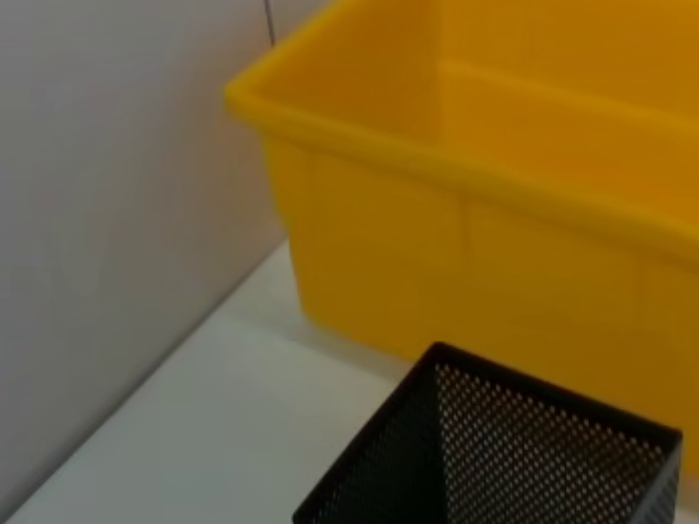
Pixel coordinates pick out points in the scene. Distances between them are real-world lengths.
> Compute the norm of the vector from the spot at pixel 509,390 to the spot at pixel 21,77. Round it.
19 cm
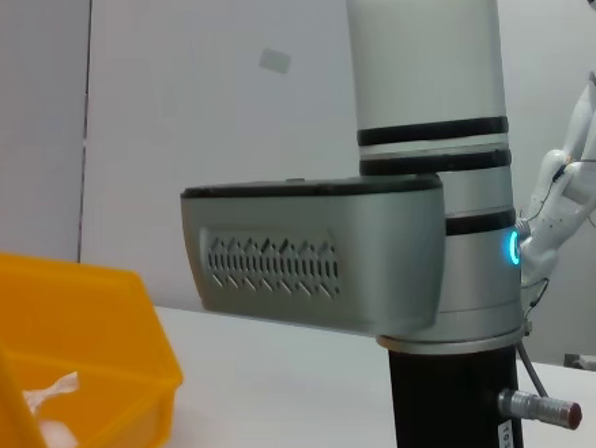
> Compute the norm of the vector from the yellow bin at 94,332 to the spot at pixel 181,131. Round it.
40 cm
